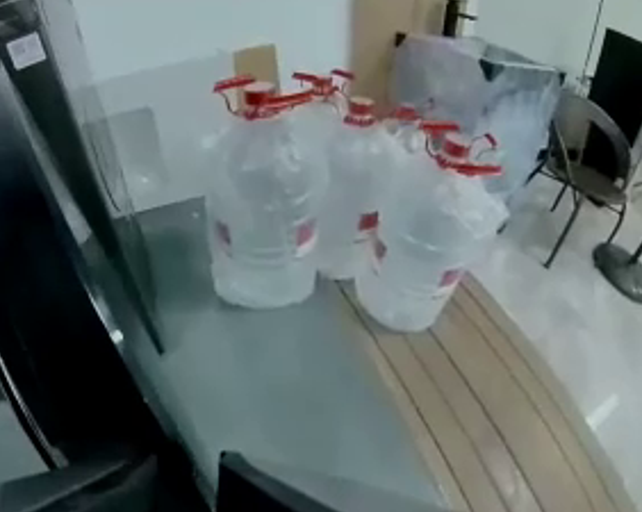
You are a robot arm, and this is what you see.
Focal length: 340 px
- Tell me how much more distant the surface at (x=285, y=48) is than the surface at (x=299, y=121). Round it.
- 56cm.
- dist the surface at (x=299, y=19) to the surface at (x=178, y=130)? Round it.
- 65cm.
- Let me know the depth of the surface at (x=178, y=130). Round it.
- 104cm.
- Give me the depth of the surface at (x=410, y=76). Round it.
- 142cm.
- Report the point-to-point distance between the surface at (x=410, y=76) and the surface at (x=315, y=451). Round it.
- 142cm.
- Which one is farther, camera-wise: the surface at (x=299, y=19) or the surface at (x=315, y=451)?
- The surface at (x=299, y=19).
- Give the depth of the surface at (x=401, y=196) relative to the camera. Round it.
- 85cm.
